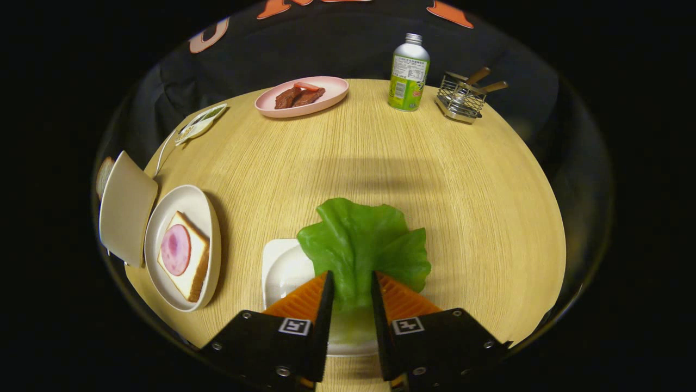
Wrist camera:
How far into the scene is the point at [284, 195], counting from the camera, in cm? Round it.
20 centimetres.
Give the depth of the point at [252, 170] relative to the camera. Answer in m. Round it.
0.22 metres.
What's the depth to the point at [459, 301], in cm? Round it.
13 centimetres.
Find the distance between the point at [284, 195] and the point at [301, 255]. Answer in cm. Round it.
9 centimetres.
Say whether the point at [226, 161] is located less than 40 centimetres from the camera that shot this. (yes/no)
Yes.
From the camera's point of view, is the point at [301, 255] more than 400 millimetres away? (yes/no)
No.
